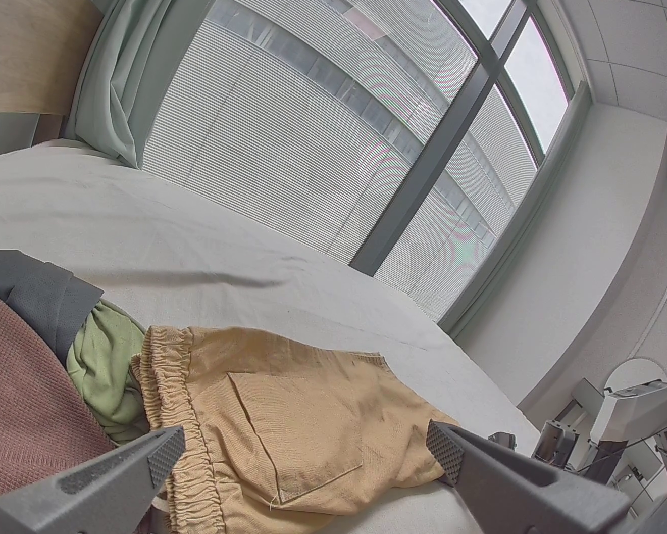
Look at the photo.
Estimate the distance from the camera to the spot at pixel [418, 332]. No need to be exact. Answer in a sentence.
Looking through the camera, the spot at pixel [418, 332] is about 99 cm away.
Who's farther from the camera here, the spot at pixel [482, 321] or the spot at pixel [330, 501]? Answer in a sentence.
Of the spot at pixel [482, 321] and the spot at pixel [330, 501], the one with the larger depth is the spot at pixel [482, 321].
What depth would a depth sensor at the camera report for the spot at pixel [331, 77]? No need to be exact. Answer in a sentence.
From the viewpoint of this photo, the spot at pixel [331, 77] is 106 cm away.
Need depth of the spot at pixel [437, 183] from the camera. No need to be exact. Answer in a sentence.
The distance from the camera to the spot at pixel [437, 183] comes out to 149 cm.
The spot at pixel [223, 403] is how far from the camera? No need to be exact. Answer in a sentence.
The range from the camera to the spot at pixel [223, 403] is 18 cm.
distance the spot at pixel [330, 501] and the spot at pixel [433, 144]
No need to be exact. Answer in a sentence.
distance from the spot at pixel [330, 501] to the spot at pixel [433, 144] is roughly 165 cm
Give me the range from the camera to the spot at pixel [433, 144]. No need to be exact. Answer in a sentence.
In camera coordinates, the spot at pixel [433, 144] has a depth of 142 cm.
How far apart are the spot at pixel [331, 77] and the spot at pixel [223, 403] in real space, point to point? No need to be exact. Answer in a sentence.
A straight line from the spot at pixel [331, 77] to the spot at pixel [223, 403] would be 131 cm long.
